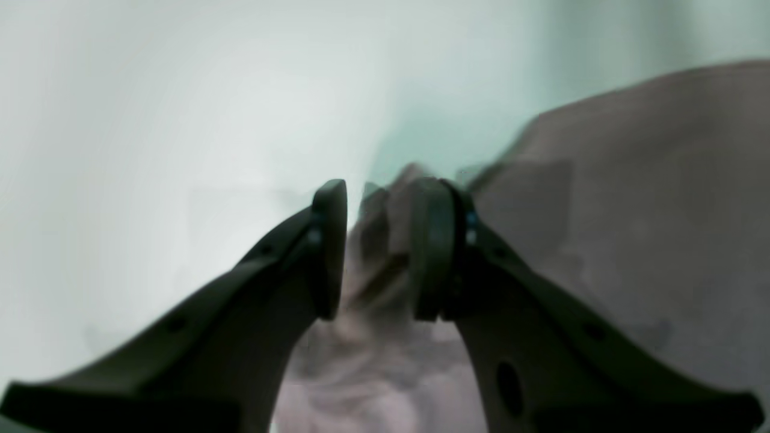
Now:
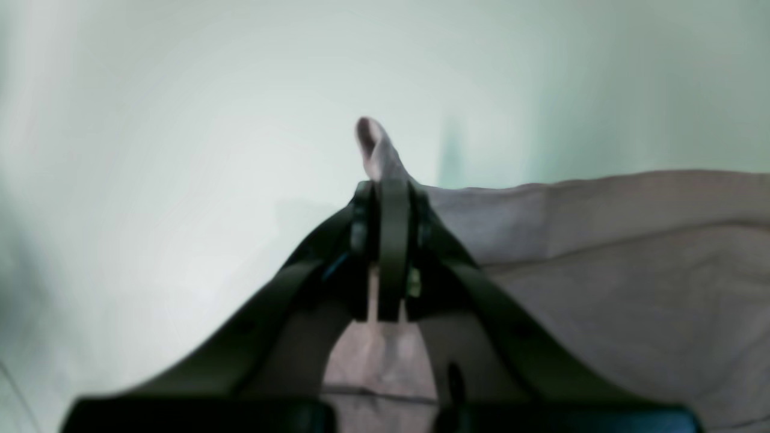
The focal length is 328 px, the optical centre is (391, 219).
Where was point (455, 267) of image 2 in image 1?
on the gripper
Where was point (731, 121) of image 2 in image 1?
out of view
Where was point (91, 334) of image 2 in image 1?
out of view
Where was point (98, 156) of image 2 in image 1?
out of view
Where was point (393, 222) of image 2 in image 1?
moved
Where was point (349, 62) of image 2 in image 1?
[234, 53]
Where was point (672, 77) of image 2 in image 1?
out of view
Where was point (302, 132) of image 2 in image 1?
[205, 193]
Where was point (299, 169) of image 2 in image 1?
[221, 251]
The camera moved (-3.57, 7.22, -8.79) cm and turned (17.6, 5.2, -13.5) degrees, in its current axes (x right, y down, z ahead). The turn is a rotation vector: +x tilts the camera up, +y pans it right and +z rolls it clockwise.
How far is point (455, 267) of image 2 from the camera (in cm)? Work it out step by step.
In image 1: it moves with the camera, so can't triangulate
Estimated depth ≈ 8.0 cm
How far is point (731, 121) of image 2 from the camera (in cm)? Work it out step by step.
In image 1: out of view, so can't triangulate
Estimated depth ≈ 26.0 cm
